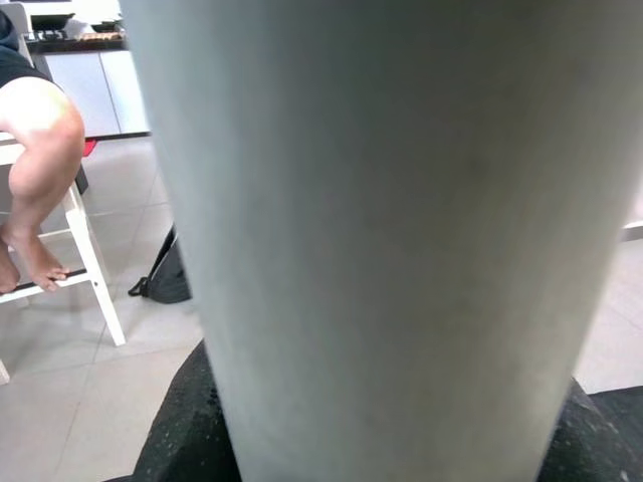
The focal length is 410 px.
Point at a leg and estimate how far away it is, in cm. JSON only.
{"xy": [38, 114], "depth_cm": 87.8}
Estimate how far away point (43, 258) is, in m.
1.03
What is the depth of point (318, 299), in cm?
5.0
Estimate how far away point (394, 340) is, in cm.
5.1
